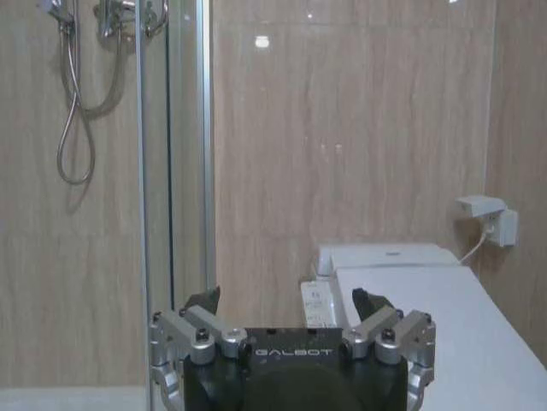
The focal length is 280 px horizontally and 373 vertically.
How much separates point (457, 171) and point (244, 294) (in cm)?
89.3

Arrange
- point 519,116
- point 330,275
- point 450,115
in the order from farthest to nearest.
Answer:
point 450,115 → point 519,116 → point 330,275

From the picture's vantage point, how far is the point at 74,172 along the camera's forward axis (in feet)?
3.315

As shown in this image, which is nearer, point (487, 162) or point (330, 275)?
point (330, 275)

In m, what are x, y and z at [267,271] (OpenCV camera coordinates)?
(-0.036, 0.171, 1.048)

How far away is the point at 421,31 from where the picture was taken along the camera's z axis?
101.6cm

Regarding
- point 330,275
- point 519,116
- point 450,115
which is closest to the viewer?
point 330,275

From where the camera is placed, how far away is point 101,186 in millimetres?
1018

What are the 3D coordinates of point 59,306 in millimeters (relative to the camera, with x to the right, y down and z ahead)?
(-813, 270, 1032)

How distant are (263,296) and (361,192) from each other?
47.2 centimetres

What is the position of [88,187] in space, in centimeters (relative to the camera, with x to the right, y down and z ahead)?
(-69.4, -6.5, 101.7)

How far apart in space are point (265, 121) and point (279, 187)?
196 mm

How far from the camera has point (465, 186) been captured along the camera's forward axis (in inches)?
41.93

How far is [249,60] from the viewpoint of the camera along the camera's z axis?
1020 millimetres

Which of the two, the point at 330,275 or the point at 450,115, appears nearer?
the point at 330,275

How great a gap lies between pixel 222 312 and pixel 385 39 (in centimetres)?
96.7

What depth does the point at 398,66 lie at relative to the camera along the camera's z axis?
3.333 ft

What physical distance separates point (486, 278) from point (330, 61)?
87.1cm

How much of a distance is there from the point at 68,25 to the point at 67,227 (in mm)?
529

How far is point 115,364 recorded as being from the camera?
1040 millimetres

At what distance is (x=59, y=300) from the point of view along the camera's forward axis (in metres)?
1.031

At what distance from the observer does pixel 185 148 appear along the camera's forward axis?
0.929 meters
